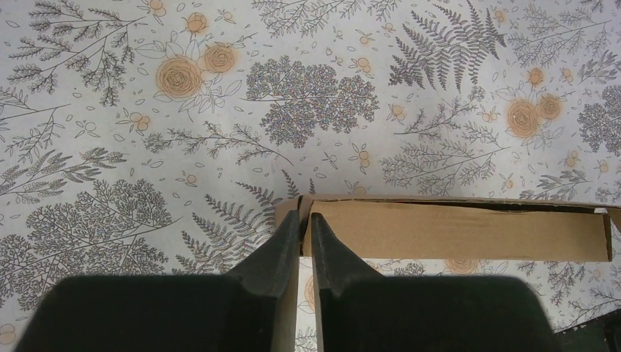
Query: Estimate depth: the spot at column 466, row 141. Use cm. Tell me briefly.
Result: It's 33.7 centimetres away.
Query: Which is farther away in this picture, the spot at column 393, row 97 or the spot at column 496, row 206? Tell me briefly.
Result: The spot at column 393, row 97 is further away.
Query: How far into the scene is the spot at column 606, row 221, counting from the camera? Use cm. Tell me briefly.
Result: Looks like 19.7 centimetres.
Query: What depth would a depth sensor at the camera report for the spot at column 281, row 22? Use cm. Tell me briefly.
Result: Roughly 30.8 centimetres.
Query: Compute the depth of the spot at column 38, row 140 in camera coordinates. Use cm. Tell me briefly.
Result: 25.8 centimetres, roughly.
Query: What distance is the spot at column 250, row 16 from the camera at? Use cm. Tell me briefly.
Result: It's roughly 30.3 centimetres from the lens.
